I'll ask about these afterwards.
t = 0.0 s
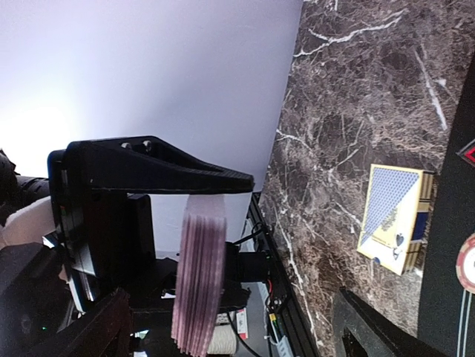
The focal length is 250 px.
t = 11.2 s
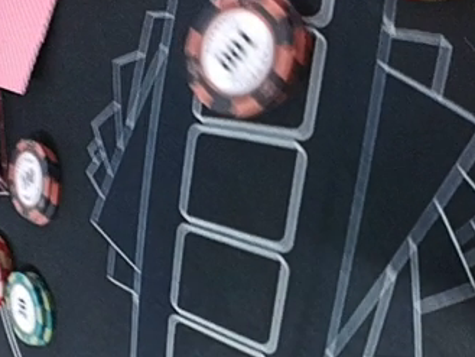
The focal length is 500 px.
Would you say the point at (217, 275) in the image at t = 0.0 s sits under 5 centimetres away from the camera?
No
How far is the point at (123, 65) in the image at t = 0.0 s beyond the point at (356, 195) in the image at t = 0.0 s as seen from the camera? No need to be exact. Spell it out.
Nineteen centimetres
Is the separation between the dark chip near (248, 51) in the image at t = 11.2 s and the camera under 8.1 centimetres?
No
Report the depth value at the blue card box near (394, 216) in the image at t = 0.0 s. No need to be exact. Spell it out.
Nineteen centimetres
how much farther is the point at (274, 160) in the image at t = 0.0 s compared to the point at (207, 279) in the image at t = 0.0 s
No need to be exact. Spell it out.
Forty-six centimetres
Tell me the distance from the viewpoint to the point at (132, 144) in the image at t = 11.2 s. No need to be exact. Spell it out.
Nineteen centimetres
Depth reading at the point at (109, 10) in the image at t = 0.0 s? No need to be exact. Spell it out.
Forty centimetres
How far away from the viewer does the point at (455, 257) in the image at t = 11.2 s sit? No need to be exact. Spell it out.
Twelve centimetres
